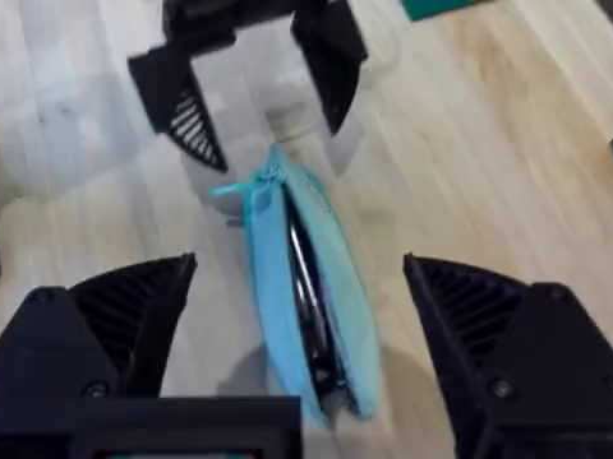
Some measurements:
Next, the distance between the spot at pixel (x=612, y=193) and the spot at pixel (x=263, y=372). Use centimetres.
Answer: 37.6
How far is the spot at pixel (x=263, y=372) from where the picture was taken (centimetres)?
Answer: 40.5
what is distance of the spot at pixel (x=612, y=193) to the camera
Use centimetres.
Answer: 46.2
